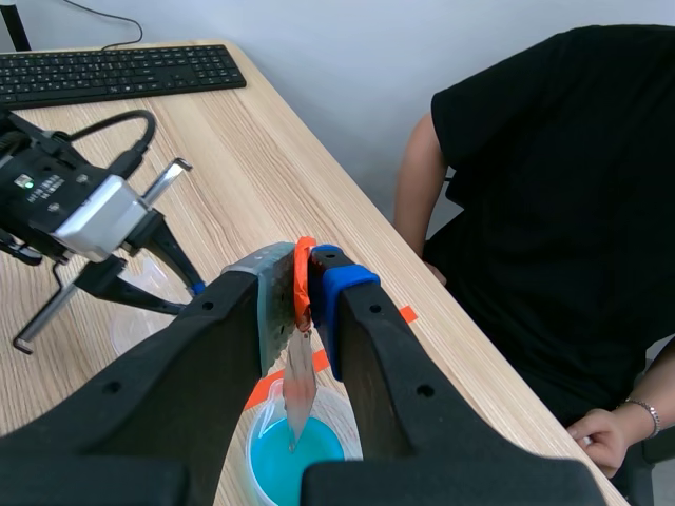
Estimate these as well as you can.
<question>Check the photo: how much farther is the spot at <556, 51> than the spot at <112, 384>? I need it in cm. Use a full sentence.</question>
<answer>Measured from the camera, the spot at <556, 51> sits behind the spot at <112, 384> by 49.3 centimeters.</answer>
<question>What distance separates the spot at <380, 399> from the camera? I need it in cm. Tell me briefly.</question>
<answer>The camera depth at the spot at <380, 399> is 7.0 centimeters.</answer>
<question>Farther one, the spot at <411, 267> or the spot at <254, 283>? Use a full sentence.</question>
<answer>Between the spot at <411, 267> and the spot at <254, 283>, the more distant from the lens is the spot at <411, 267>.</answer>
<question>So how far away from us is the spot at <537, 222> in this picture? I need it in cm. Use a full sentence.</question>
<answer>The estimated depth of the spot at <537, 222> from the camera is 60.2 centimeters.</answer>
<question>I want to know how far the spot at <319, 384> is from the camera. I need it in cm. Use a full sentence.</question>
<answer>The camera sees the spot at <319, 384> at a depth of 42.6 centimeters.</answer>
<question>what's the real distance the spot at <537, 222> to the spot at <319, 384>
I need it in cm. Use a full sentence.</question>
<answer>The straight-line distance between the spot at <537, 222> and the spot at <319, 384> is 39.8 centimeters.</answer>
